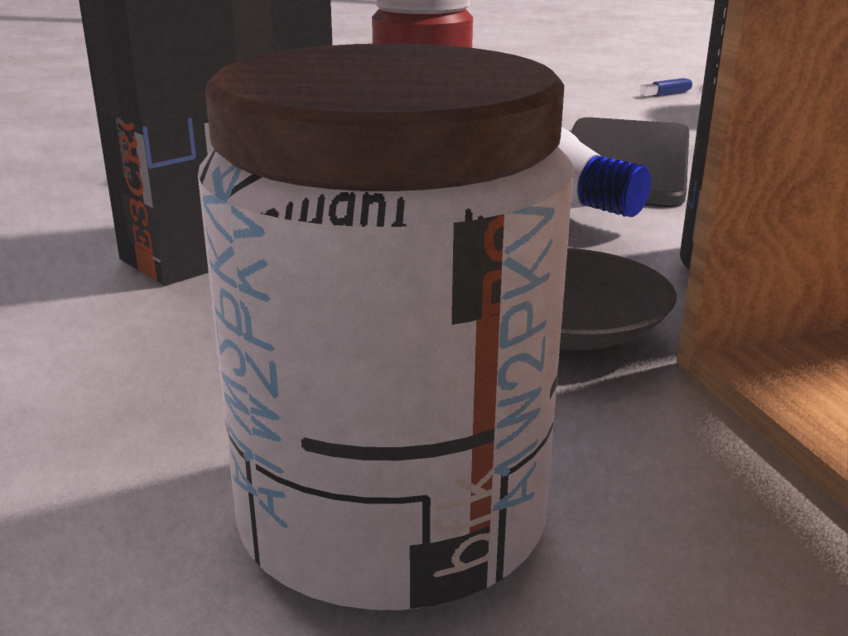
Input: which one is more distant the plug at 666,87 or the jar at 387,312
A: the plug B: the jar
Output: A
Input: Taking depth into account, what's the distance between the jar at 387,312 and the point at 806,386?
A: 18.1 cm B: 12.8 cm
Output: A
Input: is the point at 747,316 closer than 40 cm to the camera
A: Yes B: No
Output: A
